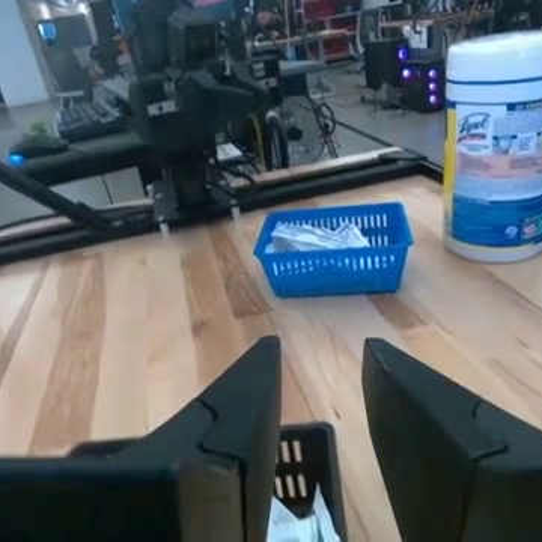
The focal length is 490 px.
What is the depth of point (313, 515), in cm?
24.3
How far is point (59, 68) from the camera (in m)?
3.624
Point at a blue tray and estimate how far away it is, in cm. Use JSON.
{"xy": [341, 271], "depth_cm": 47.1}
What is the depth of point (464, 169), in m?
0.478
